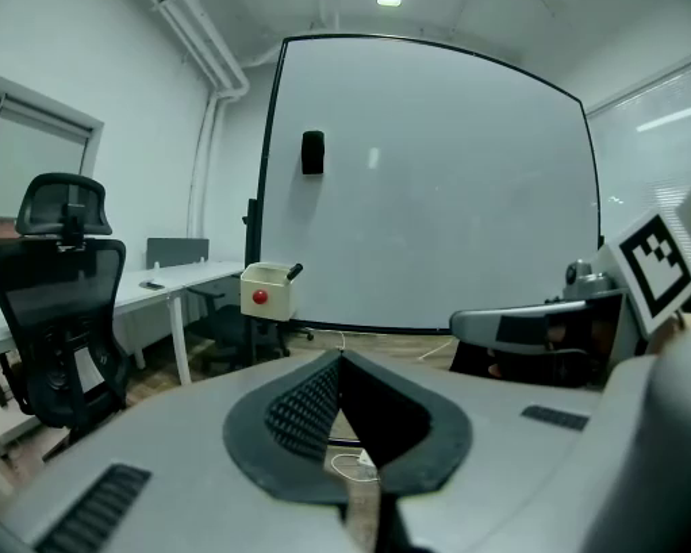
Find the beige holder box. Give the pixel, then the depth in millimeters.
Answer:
(267, 292), 413 millimeters

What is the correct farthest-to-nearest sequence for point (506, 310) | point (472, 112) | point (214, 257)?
point (214, 257) > point (472, 112) > point (506, 310)

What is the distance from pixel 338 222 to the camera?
0.481m

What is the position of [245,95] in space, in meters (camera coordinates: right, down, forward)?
(-1.199, -2.143, 1.719)

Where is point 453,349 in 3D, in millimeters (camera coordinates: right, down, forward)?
(1158, 805, 2044)

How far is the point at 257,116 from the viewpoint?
5.870 ft

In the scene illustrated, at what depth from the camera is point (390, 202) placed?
0.466m

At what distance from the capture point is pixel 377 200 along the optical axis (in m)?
0.467

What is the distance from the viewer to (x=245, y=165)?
1.913 metres

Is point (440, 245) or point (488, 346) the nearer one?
point (488, 346)

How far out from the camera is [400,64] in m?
0.392

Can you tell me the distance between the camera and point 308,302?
20.51 inches

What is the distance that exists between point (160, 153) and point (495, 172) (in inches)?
92.36

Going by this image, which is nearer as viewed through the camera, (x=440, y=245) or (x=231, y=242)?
(x=440, y=245)

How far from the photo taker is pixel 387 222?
47.6 cm

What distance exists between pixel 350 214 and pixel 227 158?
230.8cm

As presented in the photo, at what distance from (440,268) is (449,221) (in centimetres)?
12.2

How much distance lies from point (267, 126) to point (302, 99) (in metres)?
0.123

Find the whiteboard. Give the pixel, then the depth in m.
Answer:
[446, 176], 0.449 m
